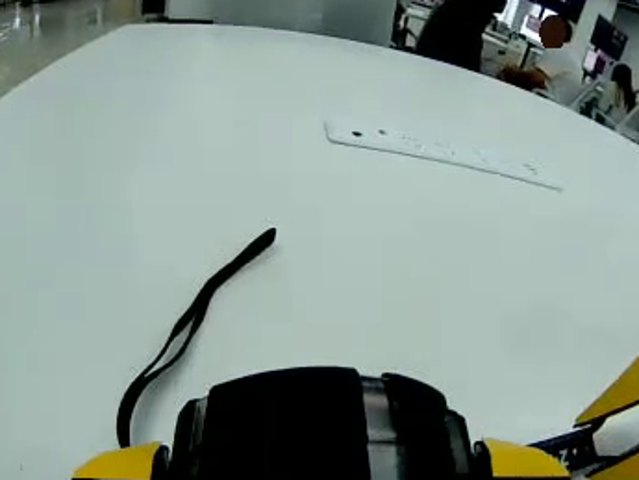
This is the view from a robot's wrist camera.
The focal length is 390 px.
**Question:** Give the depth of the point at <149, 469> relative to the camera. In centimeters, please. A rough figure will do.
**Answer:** I'd estimate 8 cm.

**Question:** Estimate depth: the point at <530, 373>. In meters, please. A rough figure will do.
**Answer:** I'd say 0.19 m.

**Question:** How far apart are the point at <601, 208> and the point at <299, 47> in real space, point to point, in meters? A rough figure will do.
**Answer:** About 0.59 m apart.

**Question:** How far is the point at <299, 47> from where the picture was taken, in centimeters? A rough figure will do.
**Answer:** Looks like 70 cm.

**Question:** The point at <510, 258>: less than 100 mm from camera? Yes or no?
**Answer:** No.

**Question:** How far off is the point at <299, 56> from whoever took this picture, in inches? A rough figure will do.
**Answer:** I'd say 25 in.

